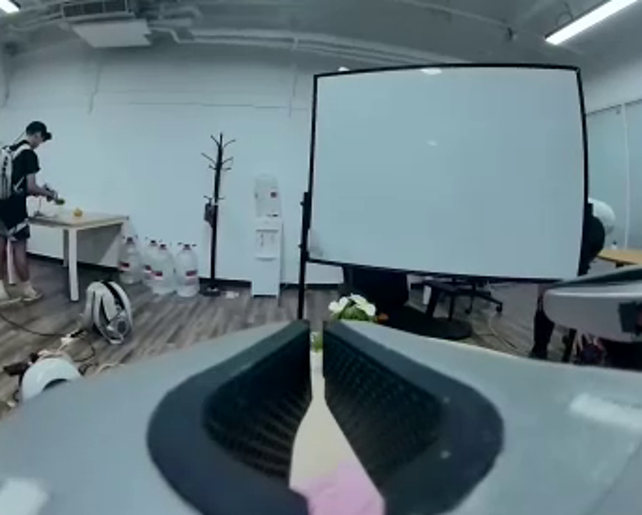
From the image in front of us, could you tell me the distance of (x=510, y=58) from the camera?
296.5 centimetres

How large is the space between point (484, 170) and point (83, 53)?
15.251 ft

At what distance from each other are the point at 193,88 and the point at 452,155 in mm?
3040

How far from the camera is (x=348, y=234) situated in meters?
1.240

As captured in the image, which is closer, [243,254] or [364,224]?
[364,224]

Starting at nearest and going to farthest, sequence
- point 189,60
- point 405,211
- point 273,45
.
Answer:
1. point 405,211
2. point 273,45
3. point 189,60

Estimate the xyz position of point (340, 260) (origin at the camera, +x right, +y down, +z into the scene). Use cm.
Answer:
(8.7, 1.4, 127.6)

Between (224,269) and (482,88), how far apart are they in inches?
113.30

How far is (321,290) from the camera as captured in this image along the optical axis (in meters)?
3.368

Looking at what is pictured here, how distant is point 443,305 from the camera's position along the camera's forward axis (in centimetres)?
302.2

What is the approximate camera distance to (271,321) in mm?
2521

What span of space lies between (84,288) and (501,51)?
5.977 m

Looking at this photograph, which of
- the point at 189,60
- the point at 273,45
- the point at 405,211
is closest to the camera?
the point at 405,211

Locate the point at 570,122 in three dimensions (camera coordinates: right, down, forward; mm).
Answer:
(1012, -473, 828)

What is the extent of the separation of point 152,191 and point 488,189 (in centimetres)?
320.8

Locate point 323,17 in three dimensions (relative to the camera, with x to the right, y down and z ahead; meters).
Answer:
(0.055, -2.798, 2.546)

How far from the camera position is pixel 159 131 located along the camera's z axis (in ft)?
8.969

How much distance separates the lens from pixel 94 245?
9.551ft

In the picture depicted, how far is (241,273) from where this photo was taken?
309.4cm

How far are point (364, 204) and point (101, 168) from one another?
129.63 inches

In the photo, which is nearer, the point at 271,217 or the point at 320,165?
the point at 320,165

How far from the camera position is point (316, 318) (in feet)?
8.768

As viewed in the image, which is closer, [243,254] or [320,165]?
[320,165]
